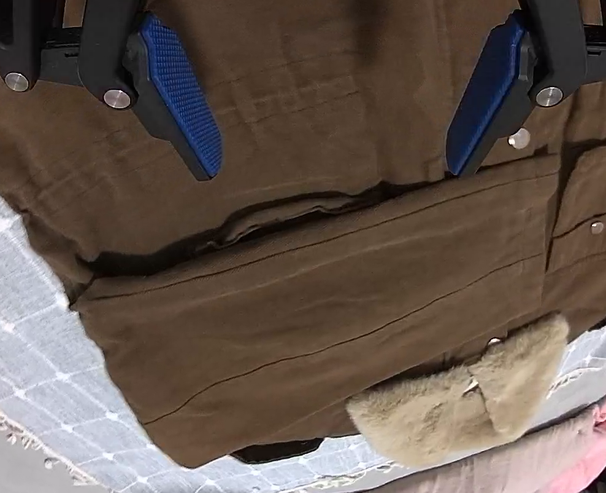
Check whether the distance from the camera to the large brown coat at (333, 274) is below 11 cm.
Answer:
no
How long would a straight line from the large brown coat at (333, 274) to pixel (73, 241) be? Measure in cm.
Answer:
15.9 cm
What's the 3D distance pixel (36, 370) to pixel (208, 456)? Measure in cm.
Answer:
17.8 cm
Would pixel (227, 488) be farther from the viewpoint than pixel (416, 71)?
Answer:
yes
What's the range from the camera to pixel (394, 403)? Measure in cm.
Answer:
32.9 cm
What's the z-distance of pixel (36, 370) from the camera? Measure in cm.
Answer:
26.4 cm
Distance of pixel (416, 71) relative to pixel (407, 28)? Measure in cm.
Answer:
2.4 cm
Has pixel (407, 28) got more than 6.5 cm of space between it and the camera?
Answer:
yes
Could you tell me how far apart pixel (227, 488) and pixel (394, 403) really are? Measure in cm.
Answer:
31.9 cm
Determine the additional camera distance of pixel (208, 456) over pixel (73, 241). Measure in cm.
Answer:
11.6 cm
